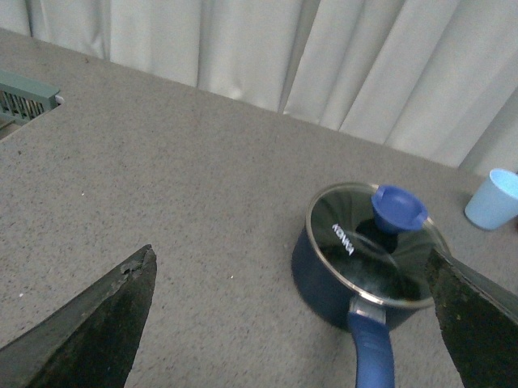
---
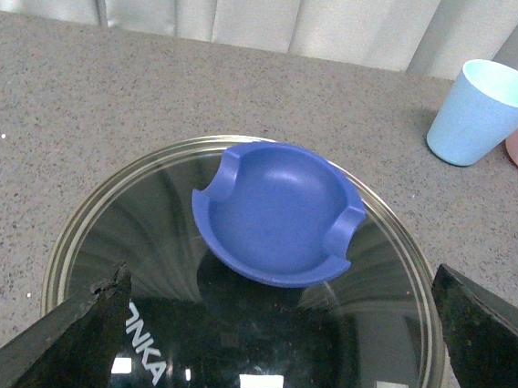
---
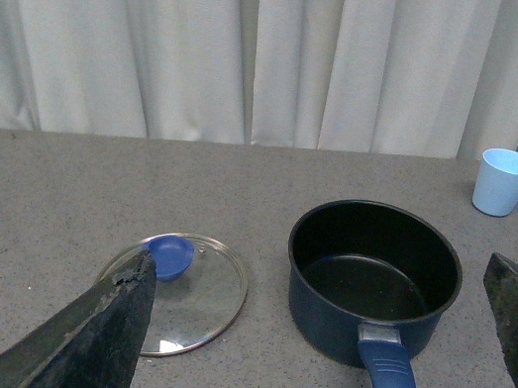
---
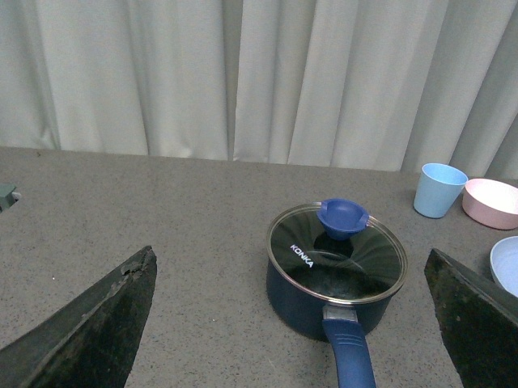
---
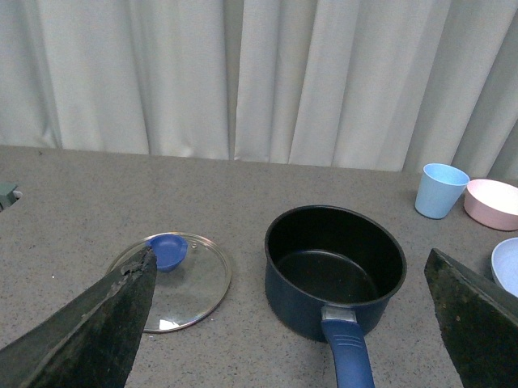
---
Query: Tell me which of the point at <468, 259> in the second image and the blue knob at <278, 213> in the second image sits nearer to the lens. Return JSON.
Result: {"value": "blue knob at <278, 213> in the second image"}
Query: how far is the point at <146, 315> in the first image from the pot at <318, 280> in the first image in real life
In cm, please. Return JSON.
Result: {"value_cm": 26.0}
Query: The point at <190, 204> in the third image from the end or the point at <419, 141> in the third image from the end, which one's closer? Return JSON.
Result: {"value": "point at <190, 204> in the third image from the end"}
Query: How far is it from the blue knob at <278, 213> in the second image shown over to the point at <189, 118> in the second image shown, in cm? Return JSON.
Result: {"value_cm": 23.6}
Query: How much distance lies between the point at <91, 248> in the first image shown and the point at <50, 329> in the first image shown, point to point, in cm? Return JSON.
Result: {"value_cm": 33.6}
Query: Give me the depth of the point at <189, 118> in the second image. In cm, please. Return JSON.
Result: {"value_cm": 34.8}
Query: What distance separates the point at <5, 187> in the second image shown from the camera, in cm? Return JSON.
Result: {"value_cm": 25.8}
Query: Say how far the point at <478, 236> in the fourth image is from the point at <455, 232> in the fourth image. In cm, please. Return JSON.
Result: {"value_cm": 3.9}
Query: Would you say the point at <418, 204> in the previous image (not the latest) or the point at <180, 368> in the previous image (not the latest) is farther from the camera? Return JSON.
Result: {"value": "point at <418, 204> in the previous image (not the latest)"}
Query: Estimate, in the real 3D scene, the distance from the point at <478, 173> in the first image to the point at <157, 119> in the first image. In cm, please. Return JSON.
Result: {"value_cm": 66.6}
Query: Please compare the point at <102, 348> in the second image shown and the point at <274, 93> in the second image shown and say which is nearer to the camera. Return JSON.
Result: {"value": "point at <102, 348> in the second image shown"}
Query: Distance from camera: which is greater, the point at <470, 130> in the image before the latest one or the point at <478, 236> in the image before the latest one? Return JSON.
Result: {"value": "point at <470, 130> in the image before the latest one"}
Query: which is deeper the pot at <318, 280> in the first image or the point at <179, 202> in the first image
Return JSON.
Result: {"value": "point at <179, 202> in the first image"}
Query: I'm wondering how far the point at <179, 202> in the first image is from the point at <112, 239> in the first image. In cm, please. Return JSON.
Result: {"value_cm": 10.0}
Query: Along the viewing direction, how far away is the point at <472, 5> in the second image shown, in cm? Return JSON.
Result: {"value_cm": 45.1}
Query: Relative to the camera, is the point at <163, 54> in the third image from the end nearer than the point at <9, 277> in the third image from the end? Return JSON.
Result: {"value": false}
